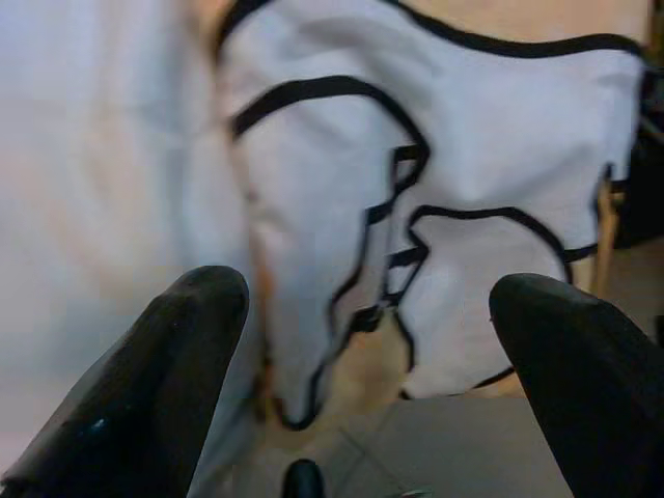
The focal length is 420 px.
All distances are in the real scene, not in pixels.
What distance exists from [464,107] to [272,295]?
91mm

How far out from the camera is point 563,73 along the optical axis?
15.5 cm

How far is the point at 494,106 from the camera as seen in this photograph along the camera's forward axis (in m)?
0.148

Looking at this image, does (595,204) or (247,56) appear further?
(595,204)

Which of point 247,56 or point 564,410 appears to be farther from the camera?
point 247,56

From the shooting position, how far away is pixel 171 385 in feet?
0.211

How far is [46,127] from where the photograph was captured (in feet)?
0.340

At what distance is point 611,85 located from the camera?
0.162 m

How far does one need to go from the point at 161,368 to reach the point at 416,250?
5.02 inches

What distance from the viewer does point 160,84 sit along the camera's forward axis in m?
0.112

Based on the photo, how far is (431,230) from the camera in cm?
17.1

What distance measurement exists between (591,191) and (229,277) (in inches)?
6.08

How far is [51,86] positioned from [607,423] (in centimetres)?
13.3

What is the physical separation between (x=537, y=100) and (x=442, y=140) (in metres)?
0.039

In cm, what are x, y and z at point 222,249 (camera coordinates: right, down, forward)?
(-3.3, 0.0, 12.5)

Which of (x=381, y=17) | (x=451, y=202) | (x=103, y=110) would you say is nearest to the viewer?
(x=103, y=110)

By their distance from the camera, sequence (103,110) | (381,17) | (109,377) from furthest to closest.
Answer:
1. (381,17)
2. (103,110)
3. (109,377)

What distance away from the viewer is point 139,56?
11.0cm

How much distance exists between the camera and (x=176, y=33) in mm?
114

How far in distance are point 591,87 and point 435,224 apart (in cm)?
7.7

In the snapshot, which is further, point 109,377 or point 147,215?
point 147,215

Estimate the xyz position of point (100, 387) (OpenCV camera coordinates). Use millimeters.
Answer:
(-33, 20, 60)

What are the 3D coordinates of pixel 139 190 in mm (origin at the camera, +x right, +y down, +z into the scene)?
(-52, -16, 113)
